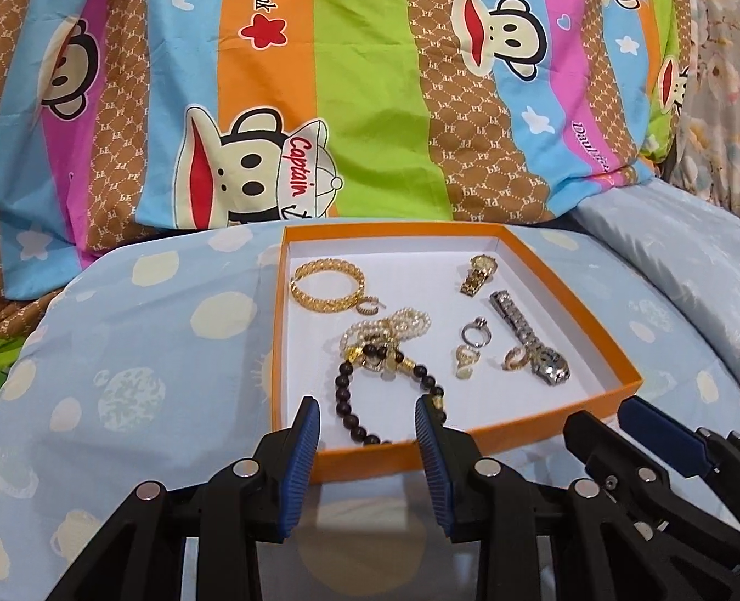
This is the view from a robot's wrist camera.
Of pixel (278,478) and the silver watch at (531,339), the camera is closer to pixel (278,478).
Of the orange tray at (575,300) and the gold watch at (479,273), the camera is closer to the orange tray.
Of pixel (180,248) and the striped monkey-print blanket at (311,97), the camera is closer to pixel (180,248).
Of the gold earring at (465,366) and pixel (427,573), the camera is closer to pixel (427,573).
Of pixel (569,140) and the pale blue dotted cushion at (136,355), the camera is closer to the pale blue dotted cushion at (136,355).
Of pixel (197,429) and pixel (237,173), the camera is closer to pixel (197,429).
